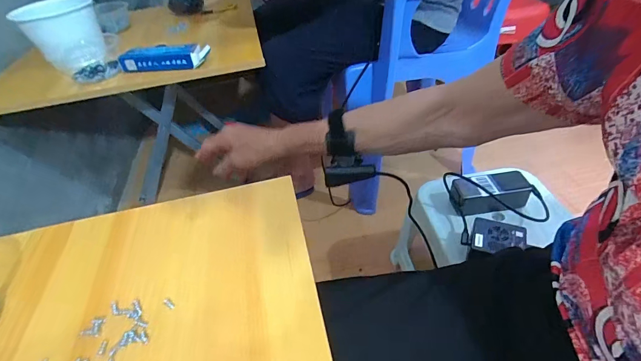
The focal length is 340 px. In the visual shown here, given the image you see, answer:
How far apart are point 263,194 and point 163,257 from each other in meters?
0.12

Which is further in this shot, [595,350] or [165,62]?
[165,62]

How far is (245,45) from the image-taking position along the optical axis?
2.334ft

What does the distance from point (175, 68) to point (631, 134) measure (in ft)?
2.22

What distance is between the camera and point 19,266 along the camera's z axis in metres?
0.34

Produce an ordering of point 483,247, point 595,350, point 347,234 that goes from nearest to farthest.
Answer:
point 595,350 < point 483,247 < point 347,234

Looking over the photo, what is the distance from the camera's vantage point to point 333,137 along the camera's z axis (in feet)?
1.39

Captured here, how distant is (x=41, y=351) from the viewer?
0.28 meters

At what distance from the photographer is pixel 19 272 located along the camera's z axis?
0.34 meters

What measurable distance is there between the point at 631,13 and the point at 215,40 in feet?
2.16

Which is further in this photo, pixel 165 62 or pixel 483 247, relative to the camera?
pixel 165 62

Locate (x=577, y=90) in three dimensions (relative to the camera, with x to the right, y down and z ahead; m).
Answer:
(0.169, -0.059, 0.225)

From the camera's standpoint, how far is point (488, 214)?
2.050 ft

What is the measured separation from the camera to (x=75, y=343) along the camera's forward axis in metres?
0.28

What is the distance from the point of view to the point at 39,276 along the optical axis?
0.33 metres

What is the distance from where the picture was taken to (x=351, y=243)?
90.0 centimetres

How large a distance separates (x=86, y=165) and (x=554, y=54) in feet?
3.64

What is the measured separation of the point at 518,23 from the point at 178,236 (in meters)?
1.19

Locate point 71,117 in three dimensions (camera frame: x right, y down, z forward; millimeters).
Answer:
(-674, -170, 928)

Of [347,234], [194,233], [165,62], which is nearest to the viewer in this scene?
[194,233]

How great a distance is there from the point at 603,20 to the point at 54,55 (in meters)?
0.89

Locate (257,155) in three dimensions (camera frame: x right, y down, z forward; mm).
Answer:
(-81, -32, 445)

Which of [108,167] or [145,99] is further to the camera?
[108,167]
